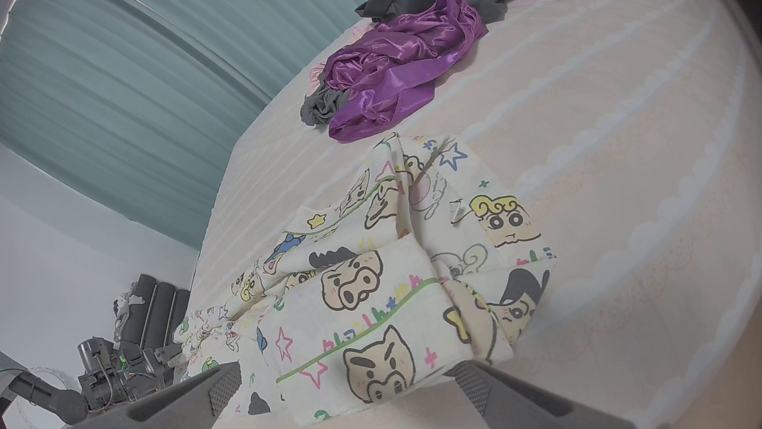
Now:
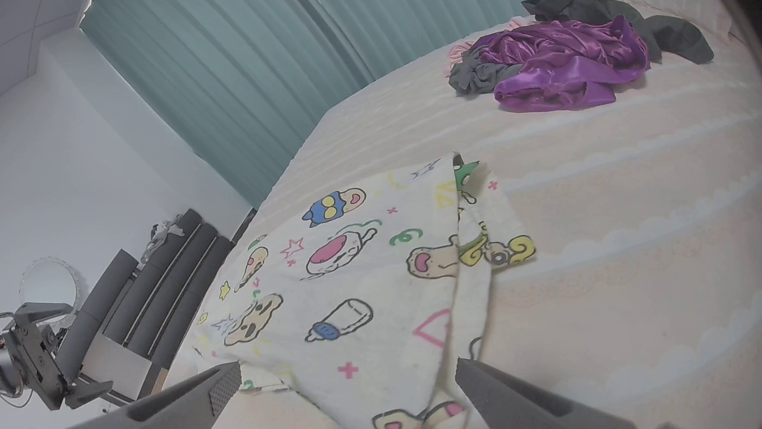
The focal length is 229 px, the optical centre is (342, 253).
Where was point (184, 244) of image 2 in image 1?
[148, 310]
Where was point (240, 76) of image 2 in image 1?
[146, 133]
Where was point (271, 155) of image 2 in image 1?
[199, 197]
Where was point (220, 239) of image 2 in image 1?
[179, 292]
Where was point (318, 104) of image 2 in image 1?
[226, 136]
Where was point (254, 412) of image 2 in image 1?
out of view
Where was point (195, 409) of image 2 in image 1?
on the gripper
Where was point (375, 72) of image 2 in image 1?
[269, 91]
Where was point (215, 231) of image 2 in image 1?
[172, 286]
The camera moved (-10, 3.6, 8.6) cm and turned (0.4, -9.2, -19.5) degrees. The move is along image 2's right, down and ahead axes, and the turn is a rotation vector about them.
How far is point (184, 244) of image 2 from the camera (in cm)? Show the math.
Same point in image 1: (148, 310)
Lens distortion: too large to triangulate
Depth ≈ 158.7 cm
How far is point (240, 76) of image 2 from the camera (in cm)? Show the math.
Same point in image 1: (146, 133)
Lens distortion: too large to triangulate
Depth ≈ 132.2 cm
